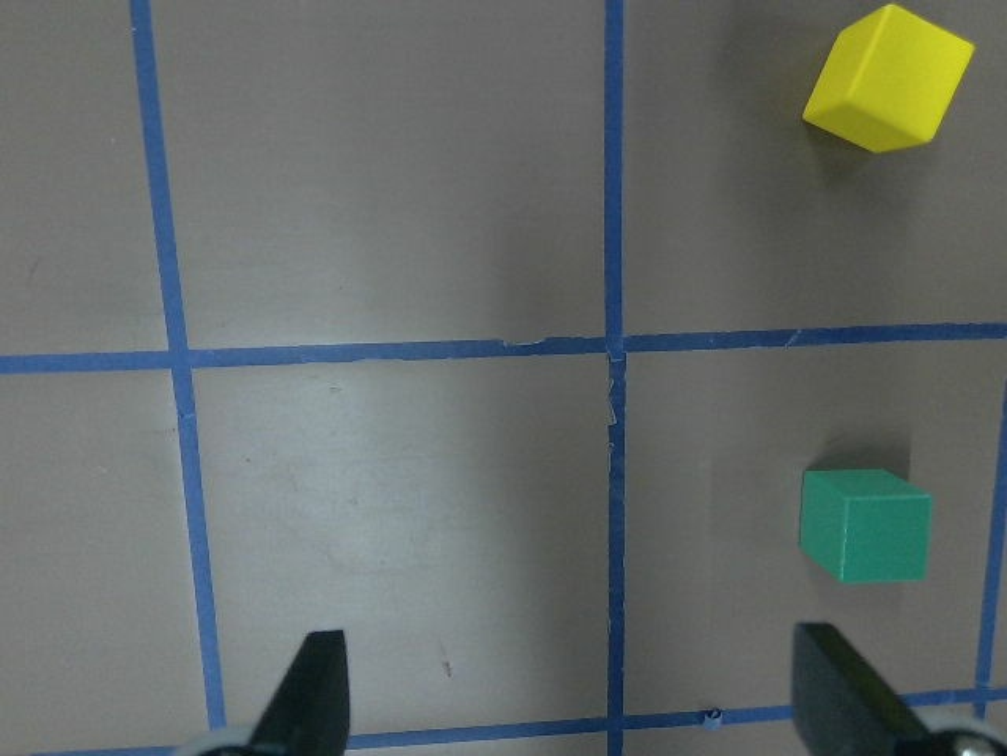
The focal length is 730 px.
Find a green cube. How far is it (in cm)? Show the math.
Location: (864, 523)
Edges: (866, 470), (866, 583)
Span in pixels = 583 - 470 = 113 px
Actual span ≈ 6.5 cm
Distance = focal length · actual span / span in pixels = 730 · 6.5 / 113 = 42.0 cm
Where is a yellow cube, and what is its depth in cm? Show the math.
Location: (889, 77)
Edges: (830, 53), (948, 109)
Span in pixels = √((948 - 830)² + (109 - 53)²) = 131 px
Actual span ≈ 6.6 cm
Distance = focal length · actual span / span in pixels = 730 · 6.6 / 131 = 36.8 cm
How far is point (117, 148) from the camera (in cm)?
37.8
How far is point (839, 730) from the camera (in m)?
0.124
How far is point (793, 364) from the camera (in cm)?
42.4
